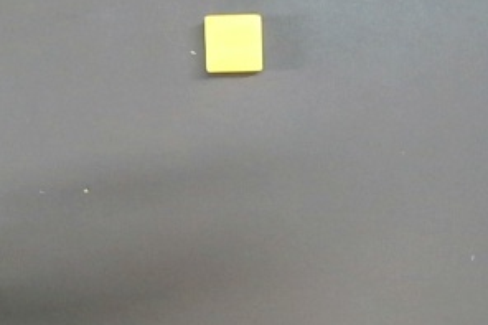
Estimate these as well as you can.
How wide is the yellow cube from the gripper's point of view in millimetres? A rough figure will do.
Roughly 51 millimetres.
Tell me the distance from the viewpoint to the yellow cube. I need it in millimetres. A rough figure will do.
Roughly 563 millimetres.
